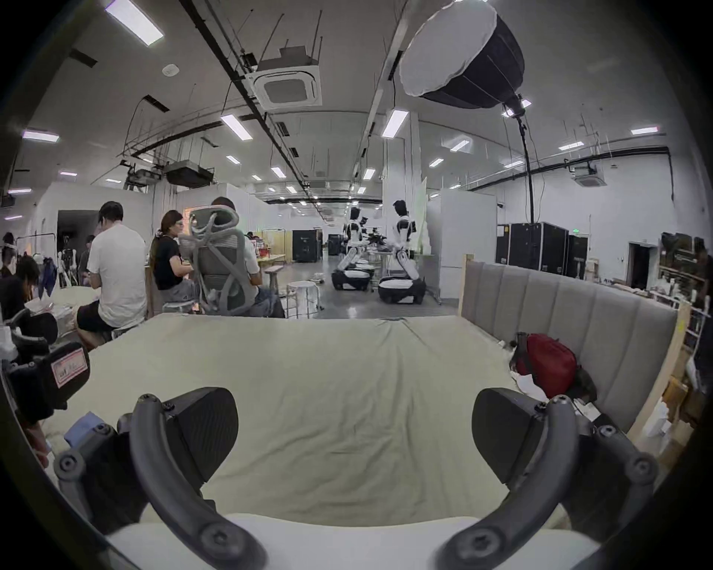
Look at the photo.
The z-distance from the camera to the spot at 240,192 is 607.9 cm.
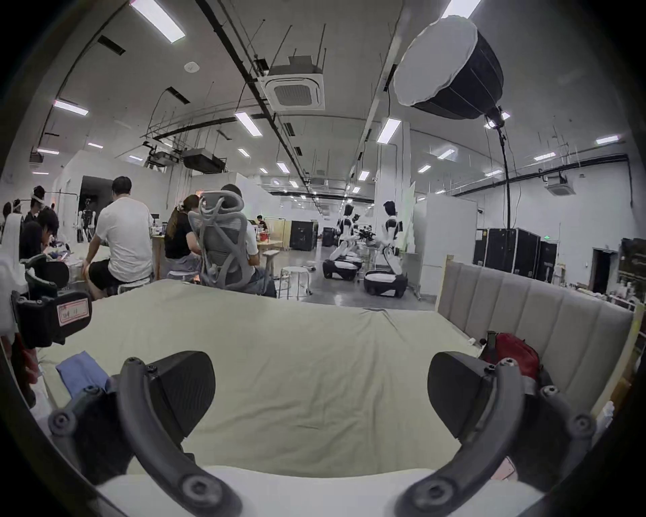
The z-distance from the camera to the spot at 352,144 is 632.1 cm.
